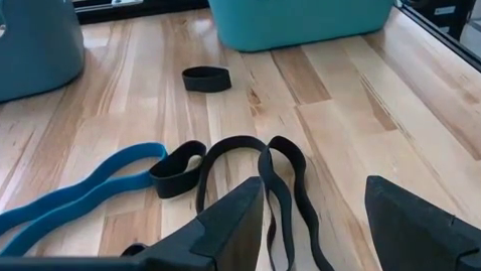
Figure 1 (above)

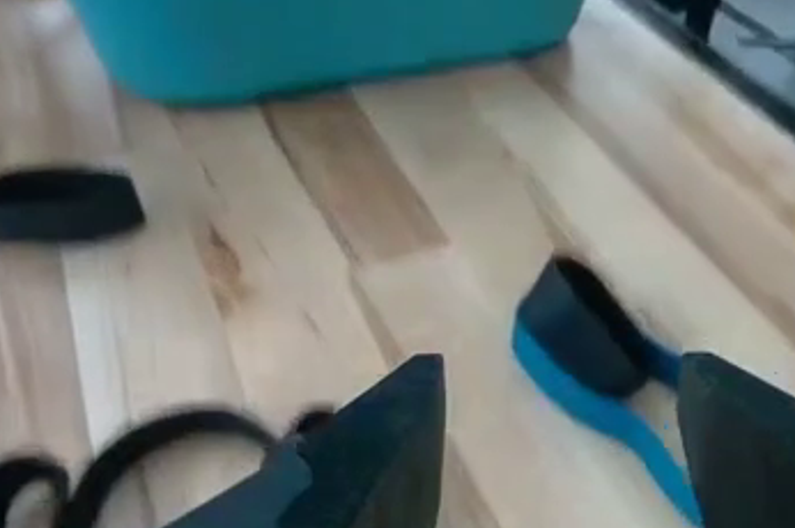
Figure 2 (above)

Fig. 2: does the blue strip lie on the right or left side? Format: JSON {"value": "right"}
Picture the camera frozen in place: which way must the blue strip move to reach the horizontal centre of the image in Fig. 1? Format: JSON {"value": "right"}
